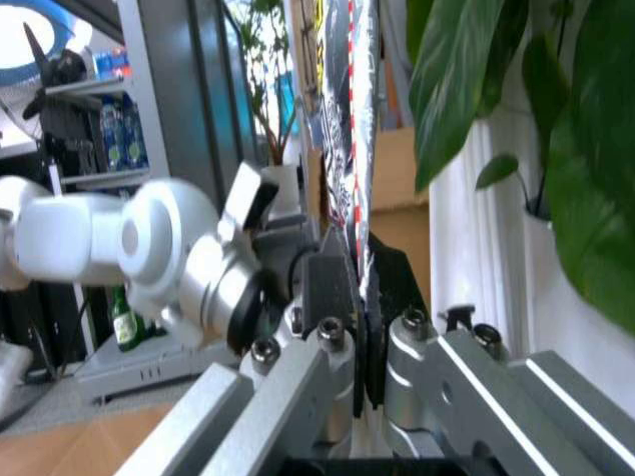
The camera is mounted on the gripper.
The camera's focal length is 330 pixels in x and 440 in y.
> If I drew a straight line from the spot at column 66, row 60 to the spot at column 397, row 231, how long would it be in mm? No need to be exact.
1809 millimetres
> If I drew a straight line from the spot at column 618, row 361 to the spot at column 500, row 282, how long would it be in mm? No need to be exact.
360 millimetres
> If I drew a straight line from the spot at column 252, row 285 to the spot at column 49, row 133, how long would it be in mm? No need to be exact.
1426 millimetres
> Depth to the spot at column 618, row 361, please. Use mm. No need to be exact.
407 millimetres
